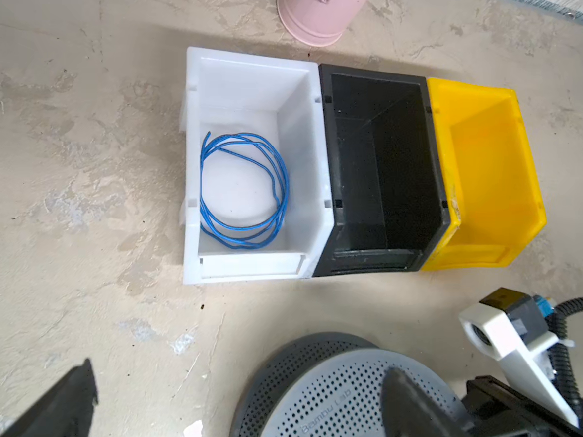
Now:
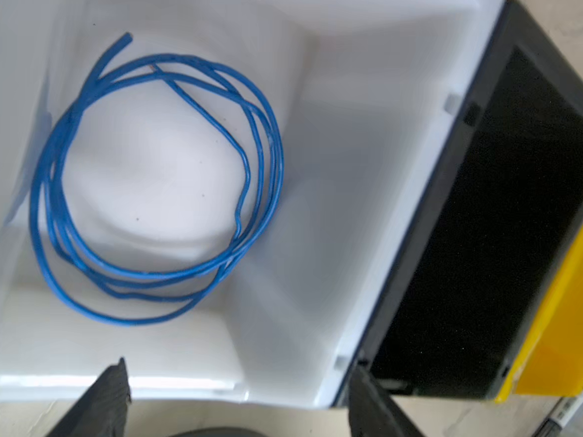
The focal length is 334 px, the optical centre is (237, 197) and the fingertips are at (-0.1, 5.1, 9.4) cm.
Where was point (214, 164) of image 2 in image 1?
[254, 176]
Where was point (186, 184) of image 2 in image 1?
[246, 189]
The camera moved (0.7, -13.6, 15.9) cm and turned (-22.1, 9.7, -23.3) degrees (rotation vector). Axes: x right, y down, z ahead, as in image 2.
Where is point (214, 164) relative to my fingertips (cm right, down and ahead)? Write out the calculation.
Same point in image 1: (254, 176)
Lens distortion: small
Without the rotation = (254, 176) rotated by (22.1, -9.7, 23.3) degrees = (233, 37)
Disparity in y = 37 - 164 = -127 px
Pixels from centre = 37 - 197 = -160 px
Depth = (focal length · move down - pixels from centre · move ahead) / disparity = (334 · (-13.6) - (-160) · 15.9) / (-127) = (-4542.4 - (-2544)) / (-127) = -1998.4 / (-127) = 15.7 cm
Right of the camera ≈ -1.1 cm
Down from the camera ≈ -1.4 cm
From the fingertips = (right, down, depth) - fingertips = (-1.1, -1.4, 15.7) - (-0.1, 5.1, 9.4) = (-1.0, -6.5, 6.3) cm
Between the fingers? no
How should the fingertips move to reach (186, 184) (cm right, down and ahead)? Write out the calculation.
Same point in image 1: (246, 189)
Lens distortion: small
Without the rotation = (246, 189) rotated by (22.1, -9.7, 23.3) degrees = (219, 48)
Disparity in y = 48 - 184 = -136 px
Pixels from centre = 48 - 197 = -149 px
Depth = (focal length · move down - pixels from centre · move ahead) / disparity = (334 · (-13.6) - (-149) · 15.9) / (-136) = (-4542.4 - (-2369.1)) / (-136) = -2173.3 / (-136) = 16.0 cm
Right of the camera = (x - centre x) · depth / focal length = (186 - 237) · 16.0 / 334 = -2.4 cm
Down from the camera = (y - centre y) · depth / focal length = (184 - 197) · 16.0 / 334 = -0.6 cm
From the fingertips = (right, down, depth) - fingertips = (-2.4, -0.6, 16.0) - (-0.1, 5.1, 9.4) = (-2.3, -5.7, 6.6) cm
Between the fingers? no
